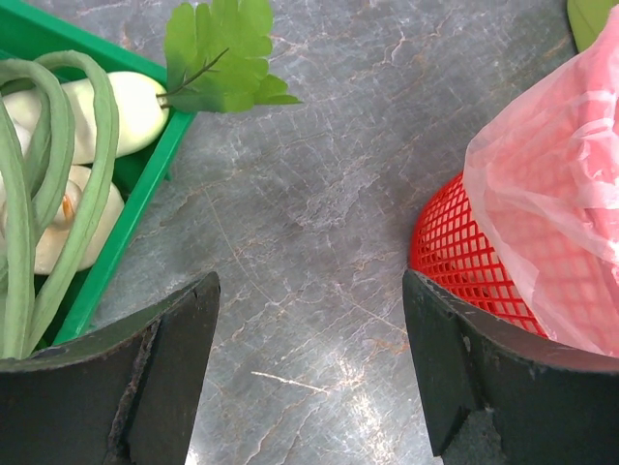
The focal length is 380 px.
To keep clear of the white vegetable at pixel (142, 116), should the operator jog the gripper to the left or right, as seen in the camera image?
Right.
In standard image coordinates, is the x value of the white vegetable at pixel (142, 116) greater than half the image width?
No.
